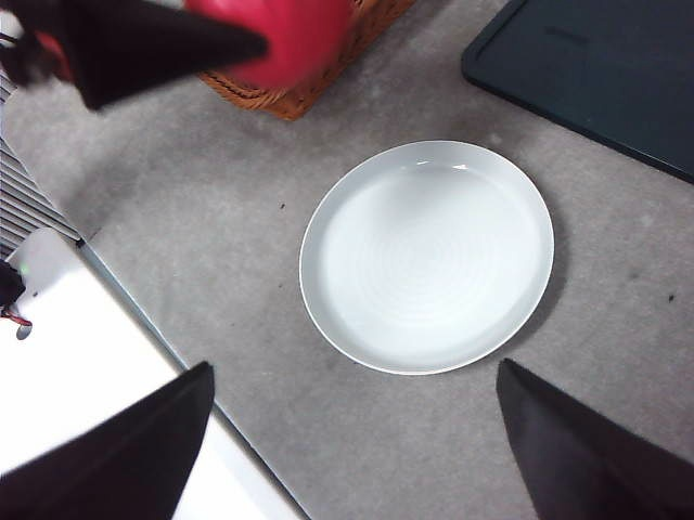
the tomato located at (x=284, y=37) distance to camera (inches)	9
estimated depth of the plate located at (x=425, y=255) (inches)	14
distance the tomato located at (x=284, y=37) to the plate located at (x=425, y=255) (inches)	7
